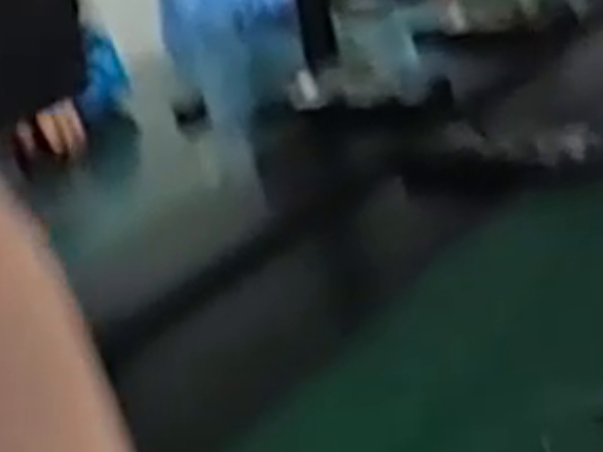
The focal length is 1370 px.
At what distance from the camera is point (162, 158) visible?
6.810 feet

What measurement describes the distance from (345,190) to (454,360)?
698mm

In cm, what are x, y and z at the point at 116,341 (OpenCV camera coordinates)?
(-18.9, 12.0, 143.4)

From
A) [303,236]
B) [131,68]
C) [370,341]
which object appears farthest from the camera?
[131,68]

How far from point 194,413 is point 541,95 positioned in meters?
0.936

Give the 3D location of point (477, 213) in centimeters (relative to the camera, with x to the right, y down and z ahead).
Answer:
(22.1, -1.6, 170.5)

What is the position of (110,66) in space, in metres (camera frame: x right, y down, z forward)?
(-0.289, -0.243, 2.144)

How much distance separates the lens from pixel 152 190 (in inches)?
82.67

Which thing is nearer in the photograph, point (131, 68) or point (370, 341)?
point (370, 341)

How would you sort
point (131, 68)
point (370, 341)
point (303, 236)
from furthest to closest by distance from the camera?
point (131, 68), point (303, 236), point (370, 341)

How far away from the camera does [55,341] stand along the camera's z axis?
200mm

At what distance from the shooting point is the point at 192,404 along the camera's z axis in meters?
1.398

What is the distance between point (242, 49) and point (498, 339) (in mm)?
1516

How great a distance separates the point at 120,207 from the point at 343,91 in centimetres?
38.4

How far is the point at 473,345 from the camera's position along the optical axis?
46.65 inches

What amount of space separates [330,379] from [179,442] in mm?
252

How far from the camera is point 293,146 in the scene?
202.0cm

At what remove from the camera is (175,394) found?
4.626 ft

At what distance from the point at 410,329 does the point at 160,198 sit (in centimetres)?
84.3

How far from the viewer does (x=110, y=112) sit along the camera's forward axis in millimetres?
2124

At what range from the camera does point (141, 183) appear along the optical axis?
6.963ft

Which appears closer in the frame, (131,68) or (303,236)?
(303,236)
